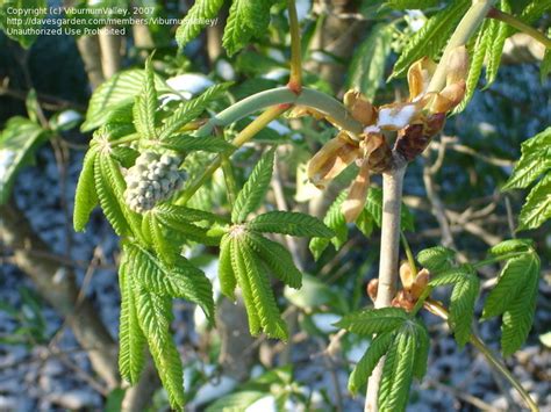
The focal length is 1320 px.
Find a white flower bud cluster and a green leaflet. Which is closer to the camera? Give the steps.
White flower bud cluster: pixel (152, 180), depth: about 55.8 cm
Green leaflet: pixel (129, 327), depth: about 63.1 cm
Compare the depths: 55.8 < 63.1
Closer: white flower bud cluster
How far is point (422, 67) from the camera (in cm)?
61.1
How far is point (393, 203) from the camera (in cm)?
61.4
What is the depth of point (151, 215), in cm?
59.0
